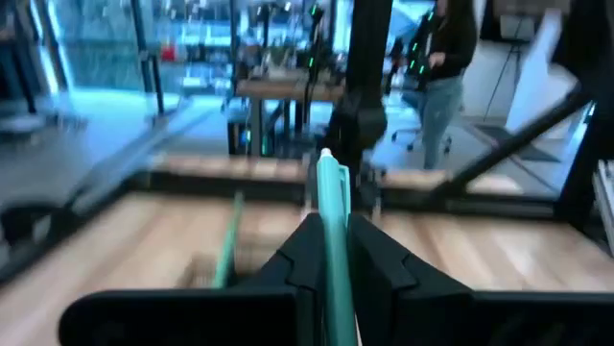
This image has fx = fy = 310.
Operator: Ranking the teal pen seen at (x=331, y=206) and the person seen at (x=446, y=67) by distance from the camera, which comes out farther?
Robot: The person.
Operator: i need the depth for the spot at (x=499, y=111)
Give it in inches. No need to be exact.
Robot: 166 inches.
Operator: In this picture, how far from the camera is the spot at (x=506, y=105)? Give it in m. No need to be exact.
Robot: 4.16 metres.
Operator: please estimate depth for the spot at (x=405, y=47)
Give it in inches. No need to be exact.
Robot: 89 inches.
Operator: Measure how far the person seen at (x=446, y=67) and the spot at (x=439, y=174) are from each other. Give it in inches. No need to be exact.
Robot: 67 inches.
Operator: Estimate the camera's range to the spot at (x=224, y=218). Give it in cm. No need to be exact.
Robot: 48 centimetres.
